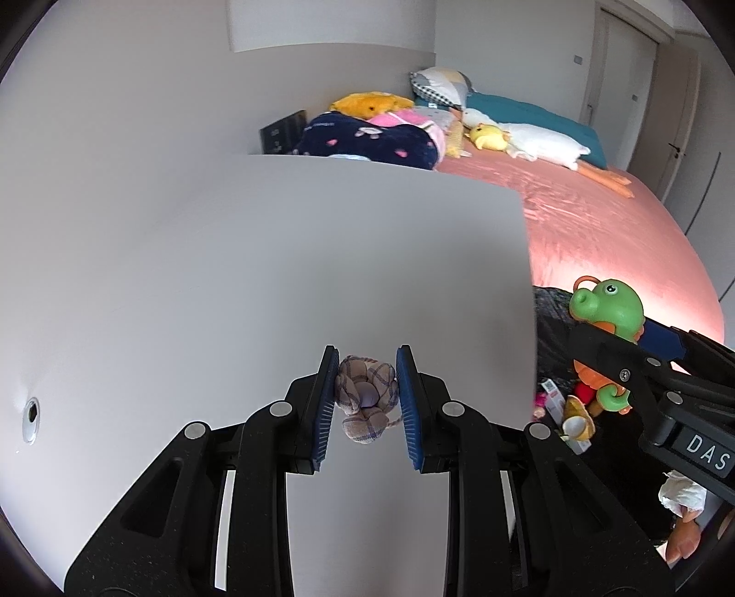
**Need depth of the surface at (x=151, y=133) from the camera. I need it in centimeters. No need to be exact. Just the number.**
26

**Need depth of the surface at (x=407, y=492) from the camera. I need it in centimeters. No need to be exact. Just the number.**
14

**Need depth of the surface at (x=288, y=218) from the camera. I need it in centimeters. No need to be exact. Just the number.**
31

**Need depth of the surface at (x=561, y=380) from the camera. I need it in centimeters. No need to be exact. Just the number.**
45

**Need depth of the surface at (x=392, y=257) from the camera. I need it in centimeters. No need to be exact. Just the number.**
27

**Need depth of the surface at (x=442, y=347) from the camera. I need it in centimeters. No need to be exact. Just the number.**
20

